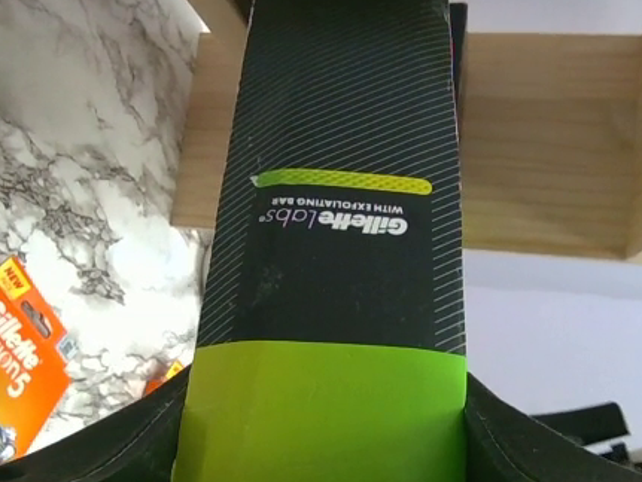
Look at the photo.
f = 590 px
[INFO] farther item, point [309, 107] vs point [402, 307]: point [309, 107]
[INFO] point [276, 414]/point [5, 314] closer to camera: point [276, 414]
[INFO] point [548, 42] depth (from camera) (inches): 20.7
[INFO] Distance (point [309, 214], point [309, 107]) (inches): 1.2
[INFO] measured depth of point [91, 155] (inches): 18.1
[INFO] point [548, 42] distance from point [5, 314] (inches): 19.0
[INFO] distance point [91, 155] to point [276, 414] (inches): 16.0
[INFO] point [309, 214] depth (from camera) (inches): 4.9
